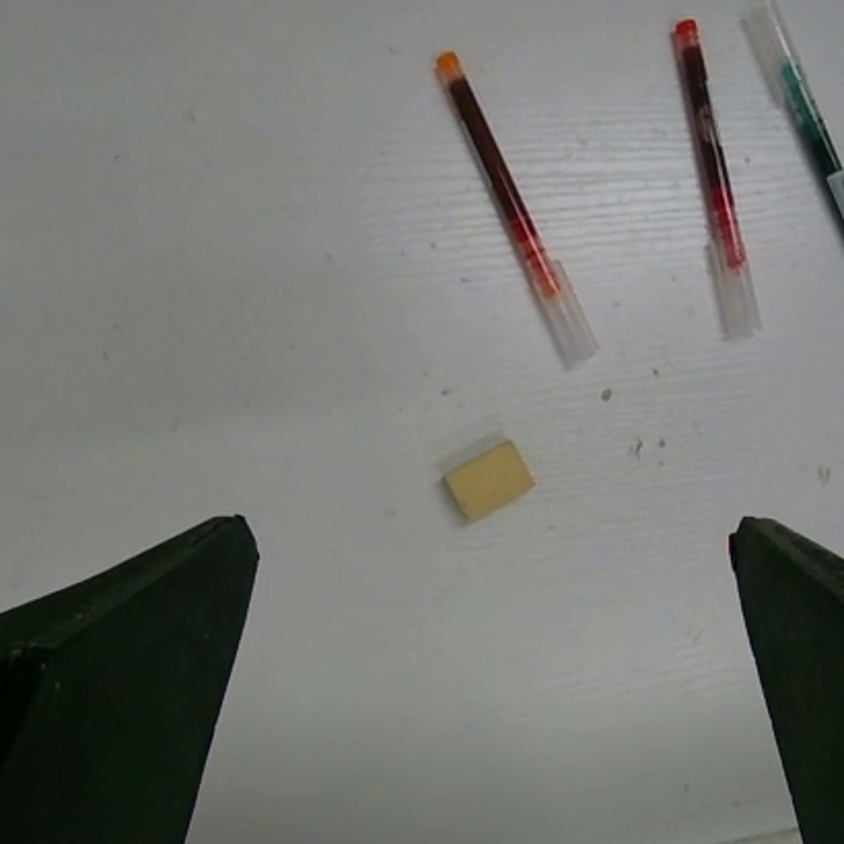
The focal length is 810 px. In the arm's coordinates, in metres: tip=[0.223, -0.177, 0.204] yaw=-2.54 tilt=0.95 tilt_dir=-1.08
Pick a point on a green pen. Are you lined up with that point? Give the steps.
Green pen: at (762, 23)
Where the gripper would land, going straight down: (442, 506)
Gap right in the image ≈ 0.146 m
Gap up in the image ≈ 0.219 m
Image right, in the arm's axes = (cos(yaw), sin(yaw)) = (cos(-2.54), sin(-2.54)) = (-0.824, -0.566)
Image up, in the arm's axes = (-sin(yaw), cos(yaw)) = (0.566, -0.824)
Move = gap right × image right + gap up × image up = 0.146 × (-0.824, -0.566) + 0.219 × (0.566, -0.824) = (0.004, -0.263) m
Goal = tip + move = (0.223, -0.177) + (0.004, -0.263) = (0.227, -0.440) m
Length of the move = √(0.004² + (-0.263)²) = 0.263 m
Lined up (within 0.02 m)? 0.263 ≥ 0.02, so no
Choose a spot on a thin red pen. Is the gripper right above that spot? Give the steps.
Thin red pen: at (735, 295)
Where the gripper would land, going straight down: (442, 506)
Gap right in the image ≈ 0.131 m
Gap up in the image ≈ 0.093 m
Image right, in the arm's axes = (cos(yaw), sin(yaw)) = (cos(-2.54), sin(-2.54)) = (-0.824, -0.566)
Image up, in the arm's axes = (-sin(yaw), cos(yaw)) = (0.566, -0.824)
Move = gap right × image right + gap up × image up = 0.131 × (-0.824, -0.566) + 0.093 × (0.566, -0.824) = (-0.055, -0.151) m
Goal = tip + move = (0.223, -0.177) + (-0.055, -0.151) = (0.168, -0.328) m
Length of the move = √((-0.055)² + (-0.151)²) = 0.161 m
Lined up (within 0.02 m)? 0.161 ≥ 0.02, so no
